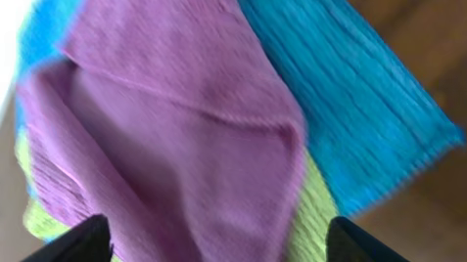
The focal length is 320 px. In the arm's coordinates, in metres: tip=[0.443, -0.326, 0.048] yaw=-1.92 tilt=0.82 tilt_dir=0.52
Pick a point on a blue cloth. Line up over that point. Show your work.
Blue cloth: pixel (381, 129)
Going straight down, the gripper lands at: (283, 216)
Offset right in the image ≈ 0.034 m
Offset up in the image ≈ 0.035 m
Image right, in the arm's axes = (cos(yaw), sin(yaw)) = (cos(-1.92), sin(-1.92)) = (-0.342, -0.940)
Image up, in the arm's axes = (-sin(yaw), cos(yaw)) = (0.940, -0.342)
Move = offset right · image right + offset up · image up = 0.034 · (-0.342, -0.940) + 0.035 · (0.940, -0.342) = (0.021, -0.044) m
Target = tip + move = (0.443, -0.326) + (0.021, -0.044) = (0.464, -0.370) m
Length of the move = √(0.021² + (-0.044)²) = 0.049 m
Lined up before moving (within 0.02 m)? 0.049 ≥ 0.02, so no
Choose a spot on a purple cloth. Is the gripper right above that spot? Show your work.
Purple cloth: pixel (163, 115)
Going straight down, the gripper lands at: (283, 216)
Offset right in the image ≈ -0.059 m
Offset up in the image ≈ 0.042 m
Image right, in the arm's axes = (cos(yaw), sin(yaw)) = (cos(-1.92), sin(-1.92)) = (-0.342, -0.940)
Image up, in the arm's axes = (-sin(yaw), cos(yaw)) = (0.940, -0.342)
Move = offset right · image right + offset up · image up = -0.059 · (-0.342, -0.940) + 0.042 · (0.940, -0.342) = (0.060, 0.041) m
Target = tip + move = (0.443, -0.326) + (0.060, 0.041) = (0.503, -0.285) m
Length of the move = √(0.060² + 0.041²) = 0.073 m
Lined up (within 0.02 m)? 0.073 ≥ 0.02, so no
